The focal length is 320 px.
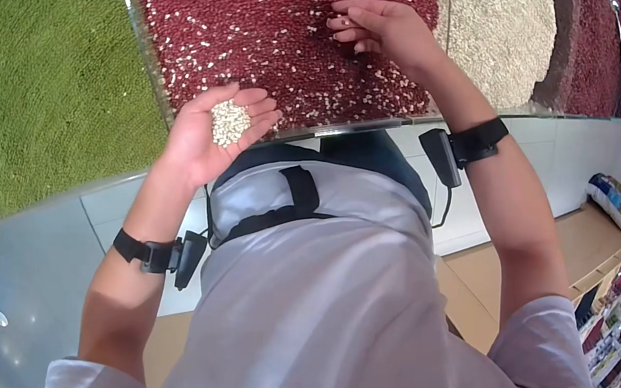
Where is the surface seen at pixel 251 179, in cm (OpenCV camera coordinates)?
(-8.7, -2.2, 46.6)

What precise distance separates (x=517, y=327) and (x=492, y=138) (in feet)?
0.642

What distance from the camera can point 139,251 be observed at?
29.6 cm

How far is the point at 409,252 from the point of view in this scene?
0.350 metres

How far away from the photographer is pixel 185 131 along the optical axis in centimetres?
31.1

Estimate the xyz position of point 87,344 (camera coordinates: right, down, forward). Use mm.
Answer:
(-249, 163, 261)

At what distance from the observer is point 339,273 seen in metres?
0.276

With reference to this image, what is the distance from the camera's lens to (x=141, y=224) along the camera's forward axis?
0.314 meters

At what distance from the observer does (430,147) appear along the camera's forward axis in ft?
1.170

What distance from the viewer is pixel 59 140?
14.47 inches

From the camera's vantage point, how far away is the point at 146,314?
316mm

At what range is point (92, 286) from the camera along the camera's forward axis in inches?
11.49

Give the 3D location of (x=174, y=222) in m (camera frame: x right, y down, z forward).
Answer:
(-0.155, 0.030, 0.338)

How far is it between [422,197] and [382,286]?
0.302 meters

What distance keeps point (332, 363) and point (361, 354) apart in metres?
0.026

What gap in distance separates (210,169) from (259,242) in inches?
3.96
